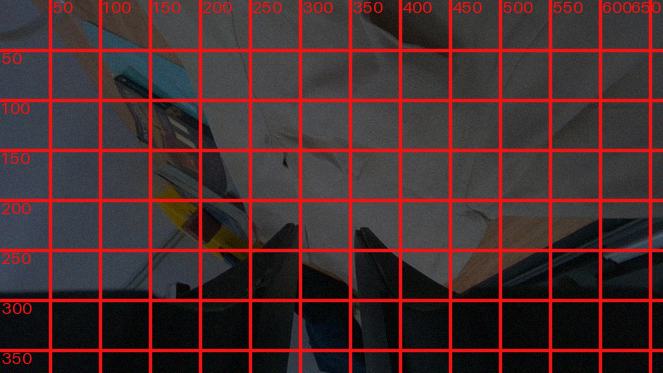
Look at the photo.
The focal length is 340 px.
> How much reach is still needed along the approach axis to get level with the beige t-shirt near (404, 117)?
Roughly 0.077 metres.
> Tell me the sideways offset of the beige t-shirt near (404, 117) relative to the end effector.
Should be 0.047 metres right.
